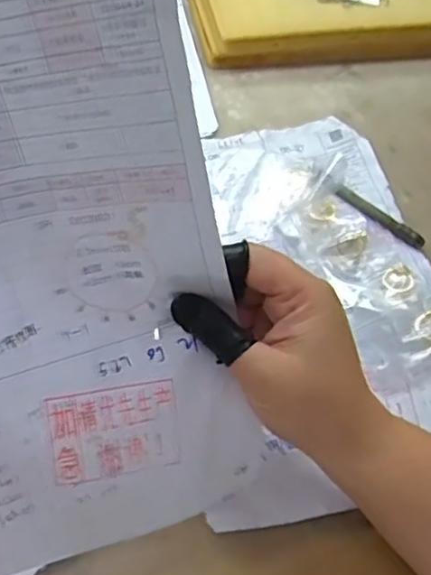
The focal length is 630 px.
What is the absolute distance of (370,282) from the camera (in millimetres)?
442

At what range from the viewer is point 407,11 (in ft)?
1.879

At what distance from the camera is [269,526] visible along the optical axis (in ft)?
1.144

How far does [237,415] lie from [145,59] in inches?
7.23

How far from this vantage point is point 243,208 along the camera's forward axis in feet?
1.524

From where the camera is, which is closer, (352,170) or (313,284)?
(313,284)

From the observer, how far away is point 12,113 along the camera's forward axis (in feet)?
0.857

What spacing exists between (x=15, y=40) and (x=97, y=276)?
0.377 ft

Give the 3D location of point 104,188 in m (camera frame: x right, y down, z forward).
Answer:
(-0.050, -0.045, 0.279)

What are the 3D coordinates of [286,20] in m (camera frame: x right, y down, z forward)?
(0.060, -0.230, 0.550)

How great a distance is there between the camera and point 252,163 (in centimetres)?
47.5

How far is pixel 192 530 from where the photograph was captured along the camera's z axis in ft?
1.133

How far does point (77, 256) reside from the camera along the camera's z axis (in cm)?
30.1

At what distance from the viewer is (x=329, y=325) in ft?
0.998

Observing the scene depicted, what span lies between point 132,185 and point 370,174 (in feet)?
0.919

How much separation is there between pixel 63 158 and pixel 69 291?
67mm

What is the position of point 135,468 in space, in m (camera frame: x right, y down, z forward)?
(-0.040, 0.090, 0.314)

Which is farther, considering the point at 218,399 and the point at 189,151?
the point at 218,399

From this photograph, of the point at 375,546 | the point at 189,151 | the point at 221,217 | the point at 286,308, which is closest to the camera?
the point at 189,151

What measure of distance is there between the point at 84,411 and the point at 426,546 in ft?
0.567

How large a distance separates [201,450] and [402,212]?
26.4cm

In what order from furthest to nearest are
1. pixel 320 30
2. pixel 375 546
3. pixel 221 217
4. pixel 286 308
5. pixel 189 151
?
1. pixel 320 30
2. pixel 221 217
3. pixel 375 546
4. pixel 286 308
5. pixel 189 151
